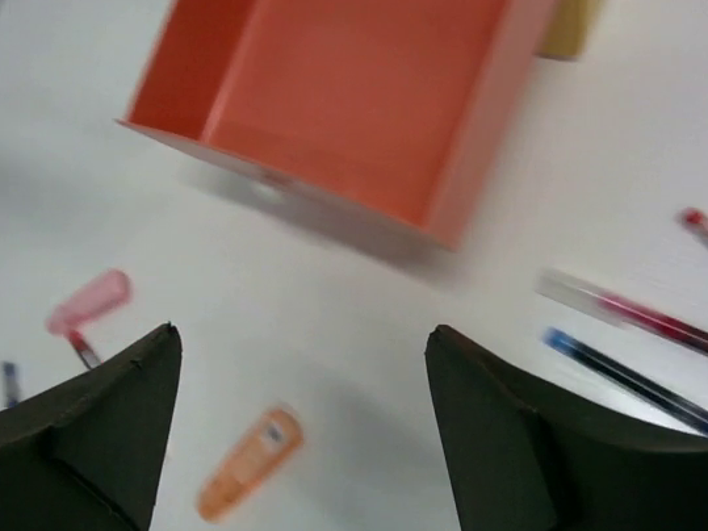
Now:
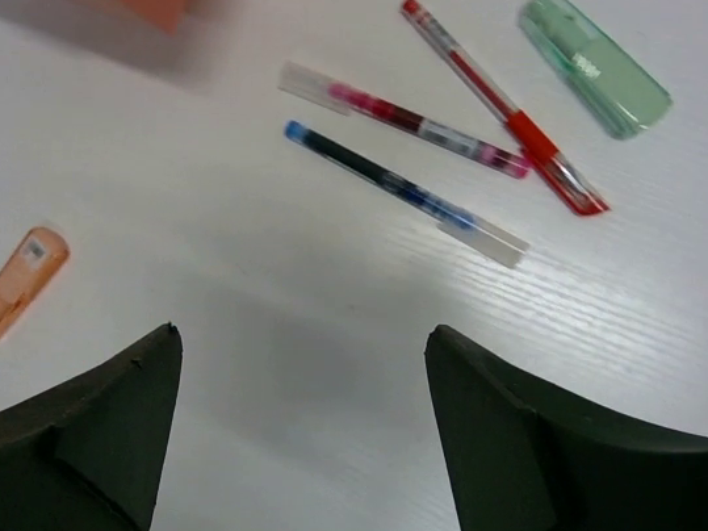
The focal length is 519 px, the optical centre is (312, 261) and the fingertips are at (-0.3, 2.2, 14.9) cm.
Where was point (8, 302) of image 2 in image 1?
[240, 483]
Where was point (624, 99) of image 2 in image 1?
out of view
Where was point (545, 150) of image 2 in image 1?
out of view
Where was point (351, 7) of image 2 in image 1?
[620, 216]
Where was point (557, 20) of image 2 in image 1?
out of view
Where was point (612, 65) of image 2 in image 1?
out of view
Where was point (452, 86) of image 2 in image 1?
out of view
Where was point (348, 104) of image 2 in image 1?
[624, 317]
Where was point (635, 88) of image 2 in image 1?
out of view
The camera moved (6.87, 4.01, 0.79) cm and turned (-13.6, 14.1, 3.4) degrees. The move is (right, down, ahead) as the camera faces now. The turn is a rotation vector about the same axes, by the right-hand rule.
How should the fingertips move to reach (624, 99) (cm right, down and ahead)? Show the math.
Same point in image 1: out of view, so can't triangulate
Estimated depth ≈ 24.3 cm
Right of the camera ≈ 14.8 cm
Down from the camera ≈ -7.7 cm
Offset = (right, down, depth) − fingertips = (14.8, -7.7, 24.3) − (-0.3, 2.2, 14.9) = (15.1, -9.9, 9.4) cm
Between the fingers? no
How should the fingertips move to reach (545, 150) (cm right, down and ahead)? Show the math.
Same point in image 1: out of view, so can't triangulate
Estimated depth ≈ 25.4 cm
Right of the camera = (x − centre x) × depth ÷ focal length = (545 − 312) × 25.4 ÷ 519 = 11.4 cm
Down from the camera = (y − centre y) × depth ÷ focal length = (150 − 261) × 25.4 ÷ 519 = -5.4 cm
Offset = (right, down, depth) − fingertips = (11.4, -5.4, 25.4) − (-0.3, 2.2, 14.9) = (11.7, -7.6, 10.5) cm
Between the fingers? no
